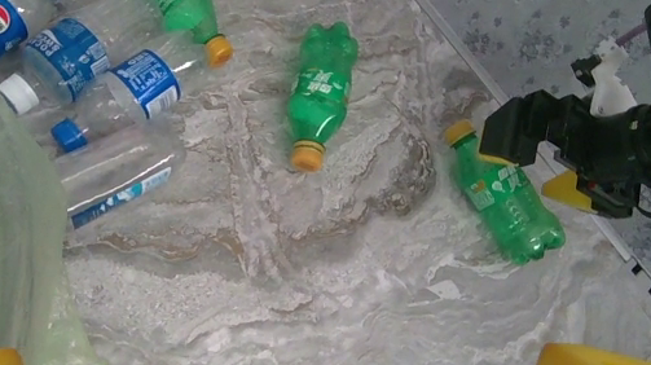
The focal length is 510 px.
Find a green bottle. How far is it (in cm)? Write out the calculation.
Position in the image: (524, 228)
Opposite edges: (457, 124), (542, 255)
Apparent span = sqrt((542 - 457)^2 + (255 - 124)^2) = 156 px
Actual span: about 15.8 cm
Distance from the camera = focal length * actual span / apparent span = 510 * 15.8 / 156 = 51.7 cm
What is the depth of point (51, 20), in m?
0.487
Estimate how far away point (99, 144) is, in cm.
42.6
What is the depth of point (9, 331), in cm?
13.4
